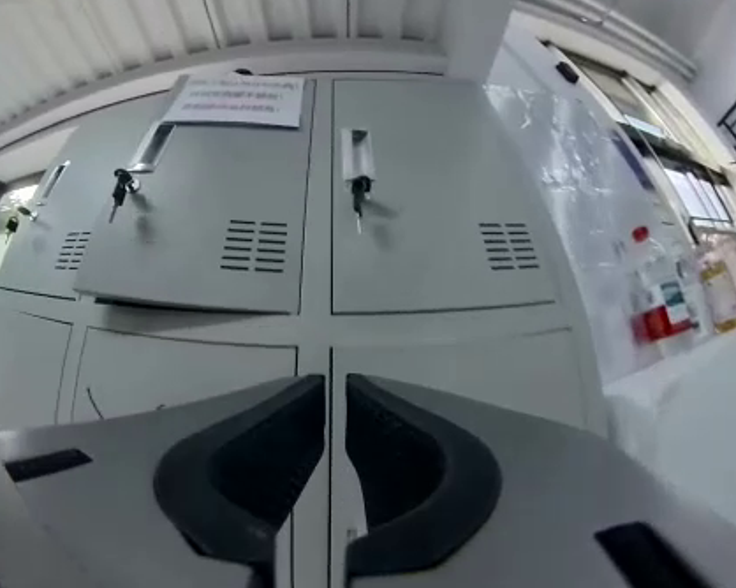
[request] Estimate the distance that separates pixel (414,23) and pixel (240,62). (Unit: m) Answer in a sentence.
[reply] The distance from pixel (414,23) to pixel (240,62) is 0.944 meters.
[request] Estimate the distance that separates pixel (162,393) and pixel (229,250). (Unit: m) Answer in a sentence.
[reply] The distance from pixel (162,393) to pixel (229,250) is 0.167 meters.
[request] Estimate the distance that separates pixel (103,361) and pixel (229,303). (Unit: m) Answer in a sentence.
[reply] The distance from pixel (103,361) to pixel (229,303) is 0.179 meters.
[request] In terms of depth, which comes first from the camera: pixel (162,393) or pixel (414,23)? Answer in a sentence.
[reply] The nearer to the camera, of pixel (162,393) and pixel (414,23), is pixel (162,393).
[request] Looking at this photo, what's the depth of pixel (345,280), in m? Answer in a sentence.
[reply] Pixel (345,280) sits 0.276 meters from the camera.
